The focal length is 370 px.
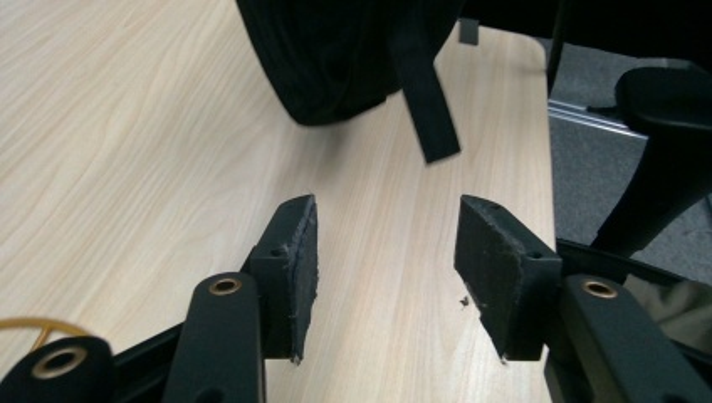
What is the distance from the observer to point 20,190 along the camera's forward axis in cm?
26.3

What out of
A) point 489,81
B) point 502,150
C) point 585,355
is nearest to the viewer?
point 585,355

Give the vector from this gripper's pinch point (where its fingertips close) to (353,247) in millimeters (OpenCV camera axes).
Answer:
(-12, 25, 144)

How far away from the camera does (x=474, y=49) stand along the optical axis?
39.1 centimetres

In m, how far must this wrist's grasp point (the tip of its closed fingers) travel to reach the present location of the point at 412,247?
0.152

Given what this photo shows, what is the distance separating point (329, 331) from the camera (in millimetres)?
226

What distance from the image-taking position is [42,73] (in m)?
0.329

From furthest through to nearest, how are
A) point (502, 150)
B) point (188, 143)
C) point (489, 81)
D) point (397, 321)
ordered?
1. point (489, 81)
2. point (502, 150)
3. point (188, 143)
4. point (397, 321)

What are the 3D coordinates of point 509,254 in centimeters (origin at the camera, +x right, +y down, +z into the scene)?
(3.2, 1.1, 7.5)

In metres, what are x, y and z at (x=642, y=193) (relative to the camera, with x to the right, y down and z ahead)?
(0.351, -0.010, 0.443)

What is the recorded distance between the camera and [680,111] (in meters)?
0.341

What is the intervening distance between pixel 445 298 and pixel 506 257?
176mm

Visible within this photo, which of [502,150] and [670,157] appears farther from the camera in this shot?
[670,157]

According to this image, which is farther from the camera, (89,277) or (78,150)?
(78,150)

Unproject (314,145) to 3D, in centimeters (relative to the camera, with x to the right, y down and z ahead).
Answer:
(-3.5, -4.7, 30.5)

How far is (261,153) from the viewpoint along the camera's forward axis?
0.970 ft

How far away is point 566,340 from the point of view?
0.223 feet

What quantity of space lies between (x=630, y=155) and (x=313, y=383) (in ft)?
4.876

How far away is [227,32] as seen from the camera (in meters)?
0.378

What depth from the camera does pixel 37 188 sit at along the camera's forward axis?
26.5 cm

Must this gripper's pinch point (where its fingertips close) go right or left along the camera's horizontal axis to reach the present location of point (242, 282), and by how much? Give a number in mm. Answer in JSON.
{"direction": "left", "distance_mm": 31}

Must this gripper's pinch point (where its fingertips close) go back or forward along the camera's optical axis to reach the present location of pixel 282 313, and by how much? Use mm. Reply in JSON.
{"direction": "back", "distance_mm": 39}

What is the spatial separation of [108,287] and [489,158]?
0.297 metres

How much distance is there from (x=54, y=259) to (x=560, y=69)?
176.2 centimetres

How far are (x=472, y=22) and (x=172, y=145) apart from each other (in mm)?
348
